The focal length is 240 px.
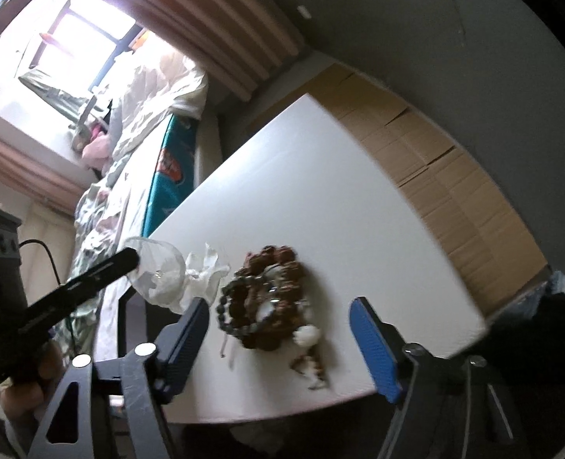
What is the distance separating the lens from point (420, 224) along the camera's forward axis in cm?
15.8

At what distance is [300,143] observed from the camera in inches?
10.99

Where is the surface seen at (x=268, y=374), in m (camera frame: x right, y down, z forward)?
(-0.012, 0.125, 0.180)

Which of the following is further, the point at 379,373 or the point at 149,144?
the point at 149,144

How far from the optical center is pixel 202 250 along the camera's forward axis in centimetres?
31.2

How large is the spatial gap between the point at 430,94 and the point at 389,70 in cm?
23.0

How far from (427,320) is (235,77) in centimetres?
155.9

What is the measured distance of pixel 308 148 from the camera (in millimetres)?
267

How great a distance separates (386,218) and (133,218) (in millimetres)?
636

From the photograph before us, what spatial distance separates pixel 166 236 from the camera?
1.310 ft

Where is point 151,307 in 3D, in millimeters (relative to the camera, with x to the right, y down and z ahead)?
(-159, 94, 250)

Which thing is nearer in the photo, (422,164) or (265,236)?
(265,236)

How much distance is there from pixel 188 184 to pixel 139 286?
681 mm

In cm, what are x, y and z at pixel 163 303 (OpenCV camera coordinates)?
(-9.1, 5.6, 16.2)

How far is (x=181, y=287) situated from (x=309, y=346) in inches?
4.19

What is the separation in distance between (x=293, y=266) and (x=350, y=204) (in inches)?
2.86

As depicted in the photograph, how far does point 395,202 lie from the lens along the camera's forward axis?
178 millimetres

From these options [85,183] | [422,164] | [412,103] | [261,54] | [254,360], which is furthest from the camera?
[85,183]

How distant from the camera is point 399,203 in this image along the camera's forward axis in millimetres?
175

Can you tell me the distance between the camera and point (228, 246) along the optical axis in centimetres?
28.3

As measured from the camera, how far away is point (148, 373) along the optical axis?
0.200 ft

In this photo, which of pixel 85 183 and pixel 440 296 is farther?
pixel 85 183

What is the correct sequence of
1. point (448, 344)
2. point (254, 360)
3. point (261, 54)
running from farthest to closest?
point (261, 54)
point (254, 360)
point (448, 344)
